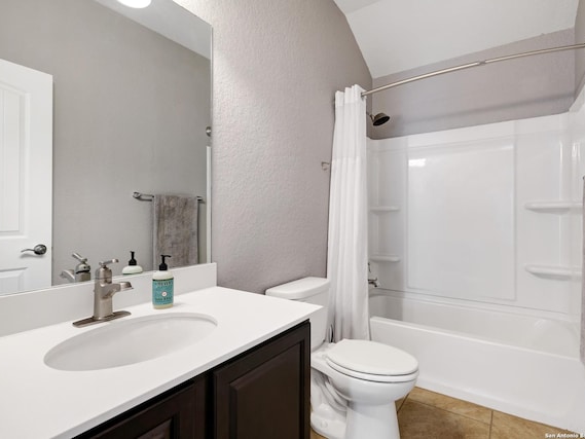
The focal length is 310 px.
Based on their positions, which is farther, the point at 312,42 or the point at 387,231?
the point at 387,231

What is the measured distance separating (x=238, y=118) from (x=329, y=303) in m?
1.31

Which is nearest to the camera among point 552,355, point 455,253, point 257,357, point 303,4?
point 257,357

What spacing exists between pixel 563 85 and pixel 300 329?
2648 mm

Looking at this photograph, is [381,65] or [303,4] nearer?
[303,4]

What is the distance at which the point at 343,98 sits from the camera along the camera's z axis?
2190mm

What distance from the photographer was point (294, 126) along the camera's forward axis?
6.28 ft

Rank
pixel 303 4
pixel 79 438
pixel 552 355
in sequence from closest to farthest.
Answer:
pixel 79 438, pixel 552 355, pixel 303 4

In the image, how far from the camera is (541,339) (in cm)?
202

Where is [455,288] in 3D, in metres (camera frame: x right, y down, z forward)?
(1.33, 0.56, 2.45)

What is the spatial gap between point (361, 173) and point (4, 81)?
1.73 meters

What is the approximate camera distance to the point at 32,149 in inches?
36.5

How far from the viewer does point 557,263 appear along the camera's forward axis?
2086 millimetres

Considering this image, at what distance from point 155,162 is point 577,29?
2.85 meters

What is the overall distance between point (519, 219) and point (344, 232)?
1.34 m

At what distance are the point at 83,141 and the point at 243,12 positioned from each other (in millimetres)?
1053

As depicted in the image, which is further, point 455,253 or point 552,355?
point 455,253

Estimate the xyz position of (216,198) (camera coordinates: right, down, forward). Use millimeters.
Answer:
(-356, -97, 1460)

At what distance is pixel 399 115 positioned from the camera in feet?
9.39

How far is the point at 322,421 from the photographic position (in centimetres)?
160

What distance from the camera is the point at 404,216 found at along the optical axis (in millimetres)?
2707

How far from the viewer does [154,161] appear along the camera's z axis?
4.10 ft

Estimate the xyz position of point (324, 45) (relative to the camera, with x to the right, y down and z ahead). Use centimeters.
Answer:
(23, -125, 221)
